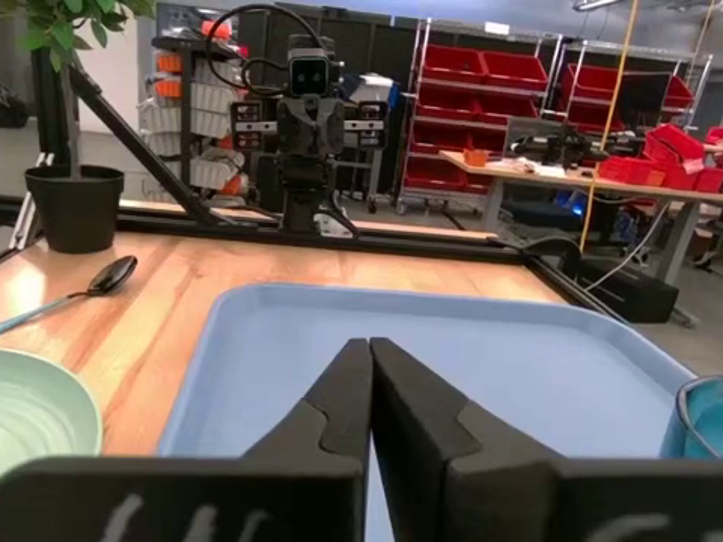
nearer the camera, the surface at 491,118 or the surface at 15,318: The surface at 15,318
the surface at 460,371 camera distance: 45.2 centimeters
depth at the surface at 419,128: 422.2 centimeters
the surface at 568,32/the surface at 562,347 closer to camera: The surface at 562,347
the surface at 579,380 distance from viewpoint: 46.8 centimeters
